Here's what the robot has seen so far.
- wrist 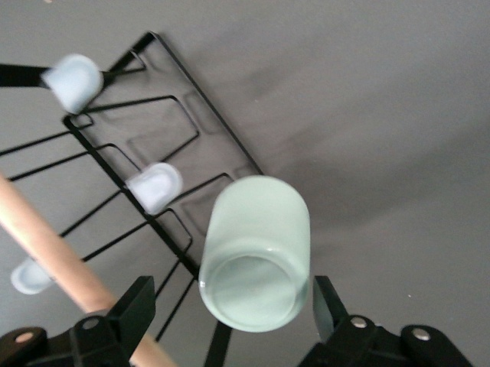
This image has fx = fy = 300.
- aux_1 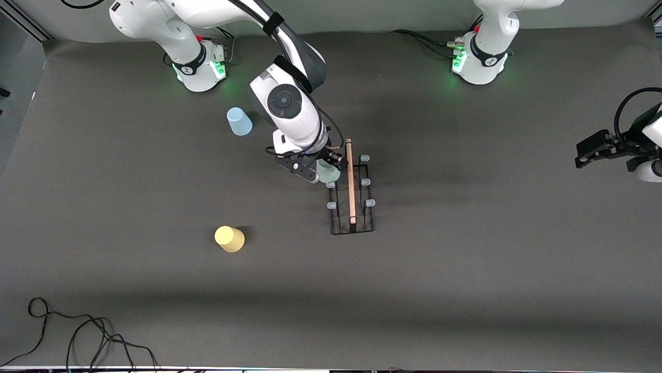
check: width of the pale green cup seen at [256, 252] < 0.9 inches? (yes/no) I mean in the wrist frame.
no
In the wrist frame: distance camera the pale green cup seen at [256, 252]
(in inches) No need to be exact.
6
